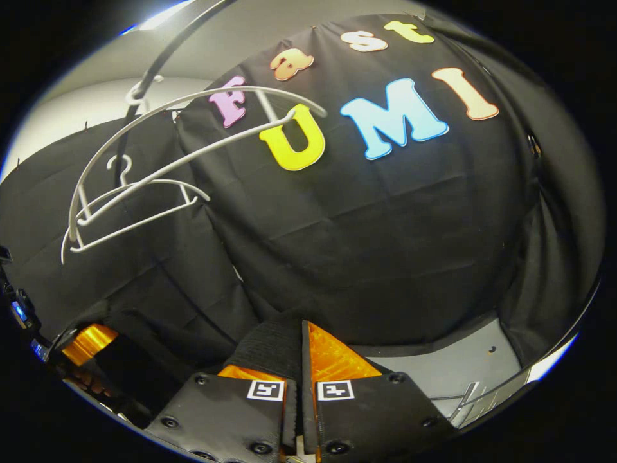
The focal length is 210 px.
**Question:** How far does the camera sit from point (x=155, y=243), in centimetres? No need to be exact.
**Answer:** ~76cm.

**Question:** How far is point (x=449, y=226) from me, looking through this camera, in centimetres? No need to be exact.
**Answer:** ~62cm.

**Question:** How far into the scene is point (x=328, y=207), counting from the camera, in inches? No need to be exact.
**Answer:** ~31in.

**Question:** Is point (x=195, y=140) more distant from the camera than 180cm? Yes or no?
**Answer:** No.

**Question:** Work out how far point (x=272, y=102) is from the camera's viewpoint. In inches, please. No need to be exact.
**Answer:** ~30in.

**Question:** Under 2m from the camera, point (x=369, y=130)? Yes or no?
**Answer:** Yes.

